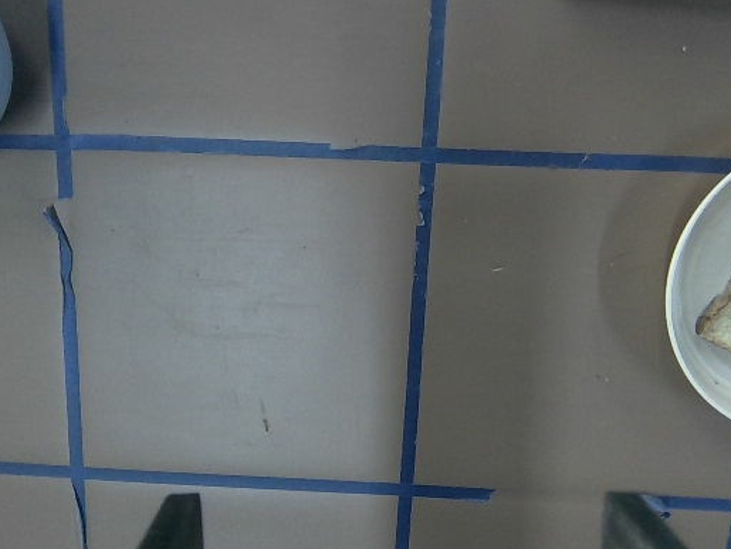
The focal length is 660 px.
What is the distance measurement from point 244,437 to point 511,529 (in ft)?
0.615

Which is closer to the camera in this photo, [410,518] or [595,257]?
[595,257]

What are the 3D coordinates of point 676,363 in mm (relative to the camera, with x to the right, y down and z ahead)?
(199, 57, 428)

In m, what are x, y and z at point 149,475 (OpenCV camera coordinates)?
(-0.138, 0.129, 0.416)

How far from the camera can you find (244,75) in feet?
1.226

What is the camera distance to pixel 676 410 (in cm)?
43.8

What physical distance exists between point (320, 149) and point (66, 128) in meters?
0.147

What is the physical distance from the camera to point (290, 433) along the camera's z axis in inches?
16.52

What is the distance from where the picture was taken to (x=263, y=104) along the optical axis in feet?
1.237

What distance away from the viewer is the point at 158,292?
394mm

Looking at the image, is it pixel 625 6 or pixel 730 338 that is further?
pixel 730 338

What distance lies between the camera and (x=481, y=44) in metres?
0.376

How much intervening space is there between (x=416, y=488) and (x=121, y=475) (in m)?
0.190

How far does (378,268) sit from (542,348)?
115 millimetres

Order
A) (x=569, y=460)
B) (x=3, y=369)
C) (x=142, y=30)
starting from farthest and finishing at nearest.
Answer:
(x=569, y=460)
(x=3, y=369)
(x=142, y=30)

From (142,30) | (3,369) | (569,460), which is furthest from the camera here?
(569,460)

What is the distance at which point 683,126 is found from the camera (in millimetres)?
403

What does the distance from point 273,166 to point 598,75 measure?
0.198m

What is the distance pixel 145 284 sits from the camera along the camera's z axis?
1.287 ft

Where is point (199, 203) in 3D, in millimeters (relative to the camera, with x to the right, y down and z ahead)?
(-98, -42, 386)

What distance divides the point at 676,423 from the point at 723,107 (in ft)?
0.666

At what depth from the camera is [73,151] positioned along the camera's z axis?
37.8 cm

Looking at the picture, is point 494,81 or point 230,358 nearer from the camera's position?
point 494,81
